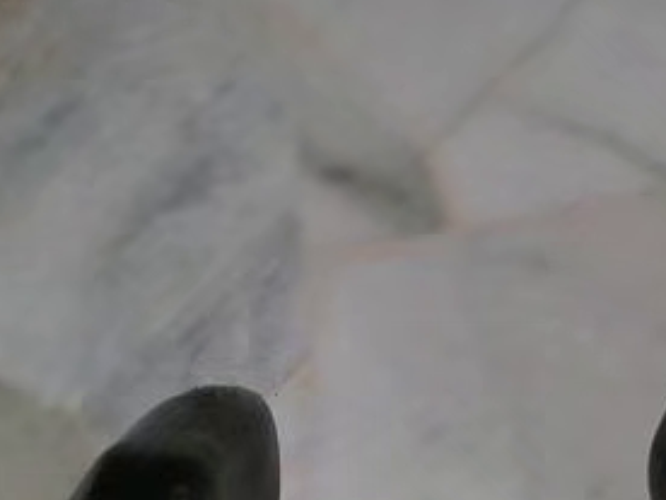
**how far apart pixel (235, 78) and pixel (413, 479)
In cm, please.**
about 32.5cm

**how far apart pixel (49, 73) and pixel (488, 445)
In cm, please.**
about 45.1cm

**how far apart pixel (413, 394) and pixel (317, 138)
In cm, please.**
about 19.7cm

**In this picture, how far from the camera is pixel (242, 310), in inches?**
about 28.0in

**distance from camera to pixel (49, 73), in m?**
about 0.807m

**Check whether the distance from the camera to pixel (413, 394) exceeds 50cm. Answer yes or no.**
yes

